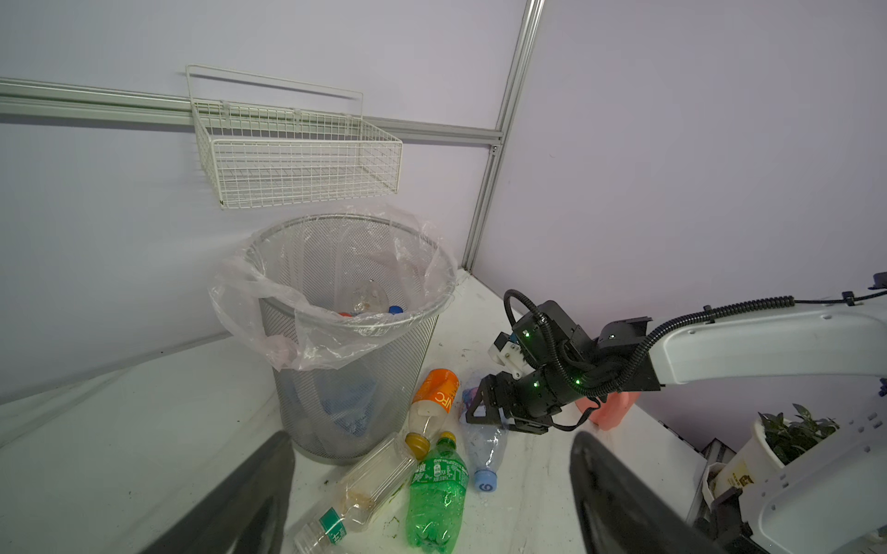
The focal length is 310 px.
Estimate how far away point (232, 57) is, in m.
0.448
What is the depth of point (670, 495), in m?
0.532
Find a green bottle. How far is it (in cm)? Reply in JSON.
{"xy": [439, 483], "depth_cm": 43.1}
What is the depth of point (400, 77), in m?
0.620
